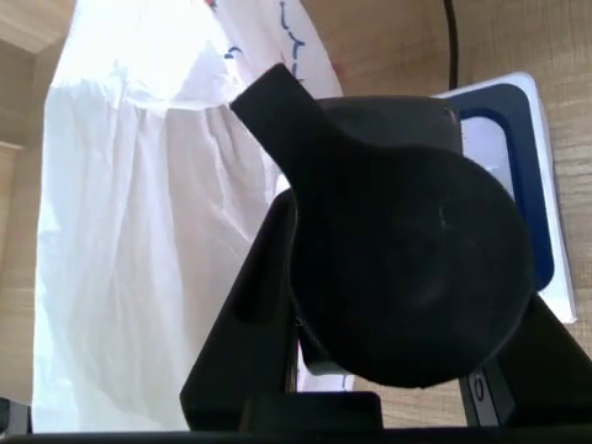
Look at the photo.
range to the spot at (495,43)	23.9 cm
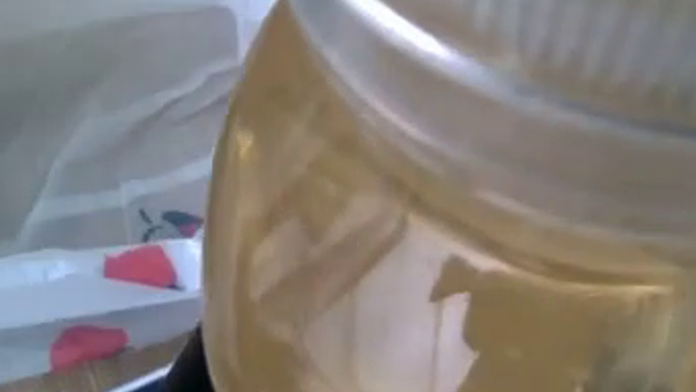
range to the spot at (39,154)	32.4 cm
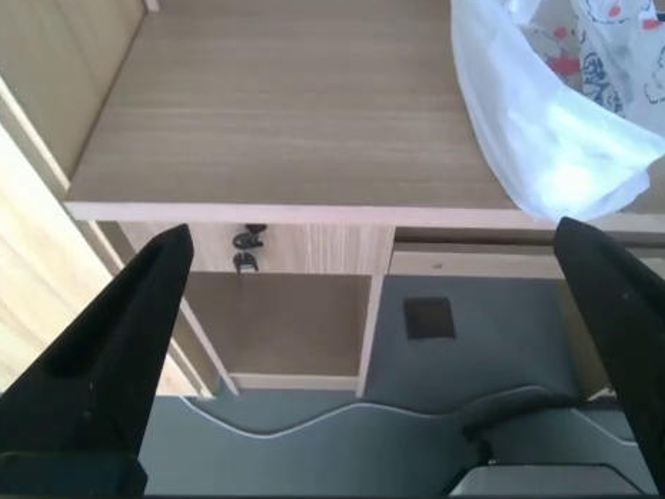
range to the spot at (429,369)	109.4 cm
